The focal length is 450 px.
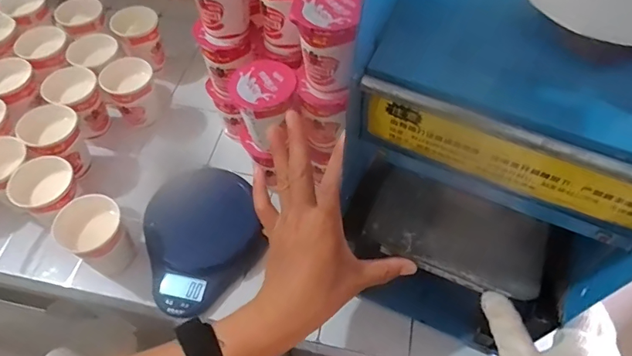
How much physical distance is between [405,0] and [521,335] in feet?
0.918

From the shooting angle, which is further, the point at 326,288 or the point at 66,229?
the point at 66,229

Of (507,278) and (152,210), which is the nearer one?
(507,278)

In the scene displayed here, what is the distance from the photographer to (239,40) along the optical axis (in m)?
0.503

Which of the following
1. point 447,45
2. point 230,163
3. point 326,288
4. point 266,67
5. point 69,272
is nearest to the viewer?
point 447,45

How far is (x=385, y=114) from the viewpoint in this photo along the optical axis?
0.306 metres

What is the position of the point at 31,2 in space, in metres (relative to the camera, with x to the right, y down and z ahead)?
(-0.434, -0.267, 0.687)

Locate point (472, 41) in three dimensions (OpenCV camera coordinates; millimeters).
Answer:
(97, -84, 279)

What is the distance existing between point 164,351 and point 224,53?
1.031 ft

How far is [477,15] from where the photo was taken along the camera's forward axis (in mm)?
282

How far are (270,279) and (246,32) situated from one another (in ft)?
0.928

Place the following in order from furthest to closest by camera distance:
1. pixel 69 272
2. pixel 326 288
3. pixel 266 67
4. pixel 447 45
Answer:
pixel 69 272
pixel 266 67
pixel 326 288
pixel 447 45

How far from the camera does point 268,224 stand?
0.412 metres

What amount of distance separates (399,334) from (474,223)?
0.720ft

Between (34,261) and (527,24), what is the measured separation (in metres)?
0.570

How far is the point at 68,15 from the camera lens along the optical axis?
688 millimetres

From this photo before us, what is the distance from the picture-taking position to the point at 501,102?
268 mm

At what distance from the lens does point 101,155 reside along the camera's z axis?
626 mm

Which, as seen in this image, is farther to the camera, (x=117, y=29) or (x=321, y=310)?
(x=117, y=29)

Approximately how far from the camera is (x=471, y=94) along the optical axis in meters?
0.273

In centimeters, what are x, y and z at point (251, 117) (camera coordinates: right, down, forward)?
(-6.7, -6.3, 47.0)

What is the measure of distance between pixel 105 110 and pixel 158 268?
25.1 centimetres

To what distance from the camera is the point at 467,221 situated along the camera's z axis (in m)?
0.425
